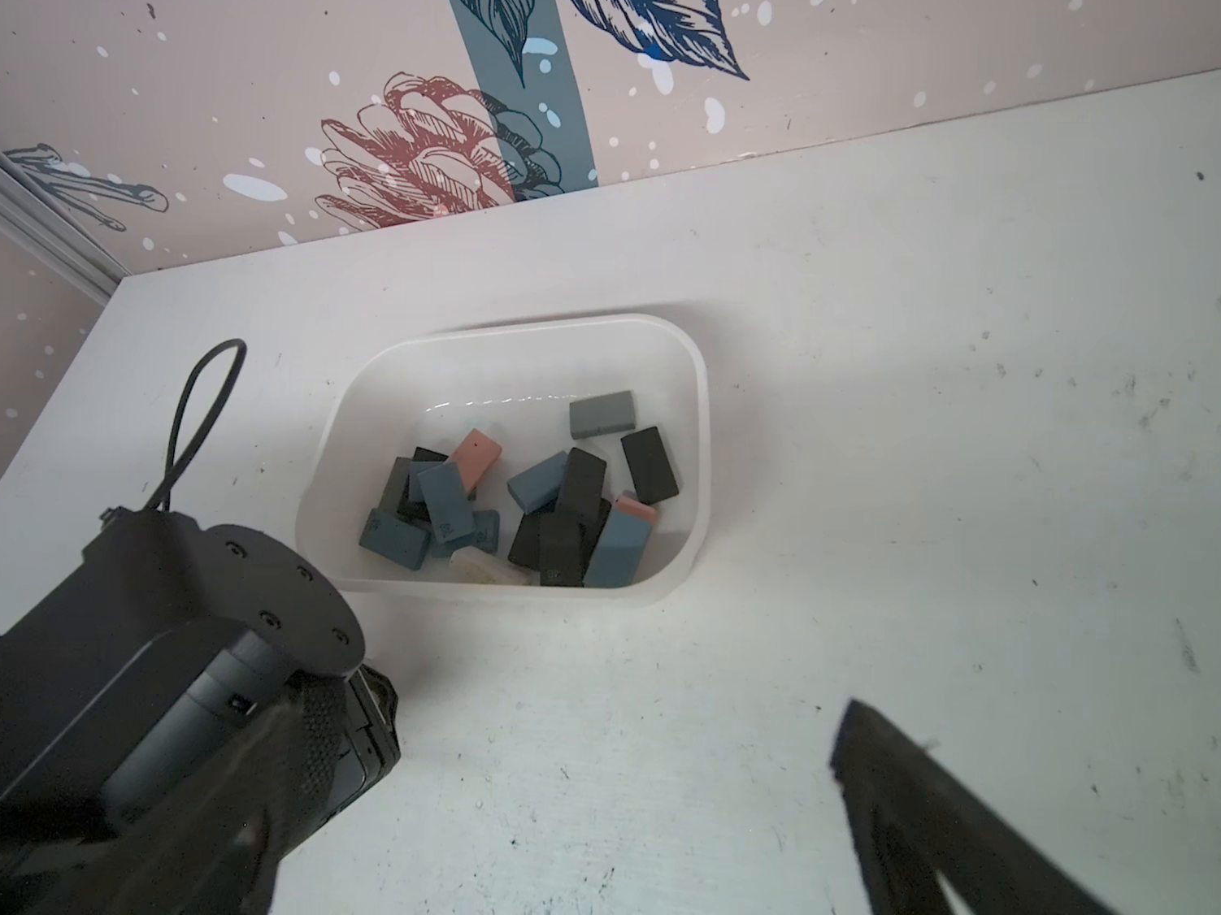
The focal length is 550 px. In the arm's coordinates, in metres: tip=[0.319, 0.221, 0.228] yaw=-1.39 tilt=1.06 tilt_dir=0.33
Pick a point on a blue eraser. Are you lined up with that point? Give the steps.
Blue eraser: at (532, 486)
Going straight down, the gripper lands at: (679, 783)
Offset right in the picture ≈ -0.075 m
Offset up in the picture ≈ 0.152 m
Picture right, in the arm's axes = (cos(yaw), sin(yaw)) = (cos(-1.39), sin(-1.39)) = (0.180, -0.984)
Picture up, in the arm's axes = (-sin(yaw), cos(yaw)) = (0.984, 0.180)
Move = offset right × picture right + offset up × picture up = -0.075 × (0.180, -0.984) + 0.152 × (0.984, 0.180) = (0.136, 0.101) m
Target = tip + move = (0.319, 0.221) + (0.136, 0.101) = (0.455, 0.322) m
Length of the move = √(0.136² + 0.101²) = 0.169 m
Lined up (within 0.02 m)? 0.169 ≥ 0.02, so no
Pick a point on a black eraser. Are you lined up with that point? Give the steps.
Black eraser: at (640, 445)
Going straight down, the gripper lands at: (679, 783)
Offset right in the picture ≈ -0.005 m
Offset up in the picture ≈ 0.176 m
Picture right, in the arm's axes = (cos(yaw), sin(yaw)) = (cos(-1.39), sin(-1.39)) = (0.180, -0.984)
Picture up, in the arm's axes = (-sin(yaw), cos(yaw)) = (0.984, 0.180)
Move = offset right × picture right + offset up × picture up = -0.005 × (0.180, -0.984) + 0.176 × (0.984, 0.180) = (0.172, 0.037) m
Target = tip + move = (0.319, 0.221) + (0.172, 0.037) = (0.491, 0.258) m
Length of the move = √(0.172² + 0.037²) = 0.176 m
Lined up (within 0.02 m)? 0.176 ≥ 0.02, so no
